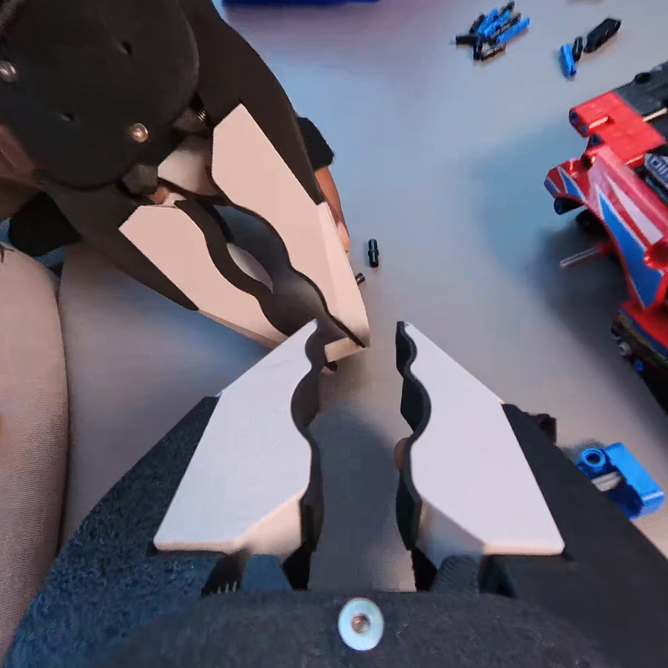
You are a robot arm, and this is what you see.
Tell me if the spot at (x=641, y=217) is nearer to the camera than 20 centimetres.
Yes.
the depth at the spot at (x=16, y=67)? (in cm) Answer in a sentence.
The camera is 13.6 centimetres from the spot at (x=16, y=67).
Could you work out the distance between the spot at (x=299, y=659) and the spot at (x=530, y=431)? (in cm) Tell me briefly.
About 6.4 centimetres, straight-line.
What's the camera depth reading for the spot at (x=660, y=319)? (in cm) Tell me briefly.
About 12.8 centimetres.
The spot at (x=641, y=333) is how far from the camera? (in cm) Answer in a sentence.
The depth is 13.2 centimetres.
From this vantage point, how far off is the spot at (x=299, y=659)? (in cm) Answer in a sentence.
It's about 4.4 centimetres away.
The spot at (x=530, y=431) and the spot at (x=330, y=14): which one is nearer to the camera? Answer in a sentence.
The spot at (x=530, y=431) is nearer.
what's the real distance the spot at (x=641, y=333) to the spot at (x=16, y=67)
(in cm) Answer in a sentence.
It comes to 23.1 centimetres.
